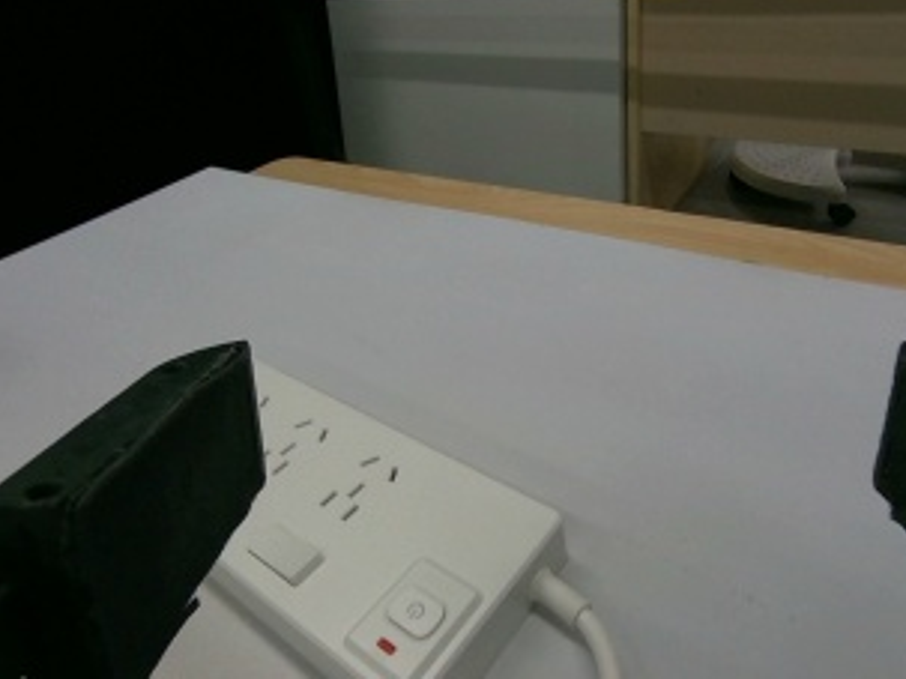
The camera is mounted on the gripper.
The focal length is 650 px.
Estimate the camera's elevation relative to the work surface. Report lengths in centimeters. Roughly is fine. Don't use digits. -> twenty-two centimetres
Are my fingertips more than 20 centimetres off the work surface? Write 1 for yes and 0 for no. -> 0
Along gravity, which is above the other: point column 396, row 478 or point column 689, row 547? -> point column 396, row 478
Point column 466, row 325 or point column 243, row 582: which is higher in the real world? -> point column 243, row 582
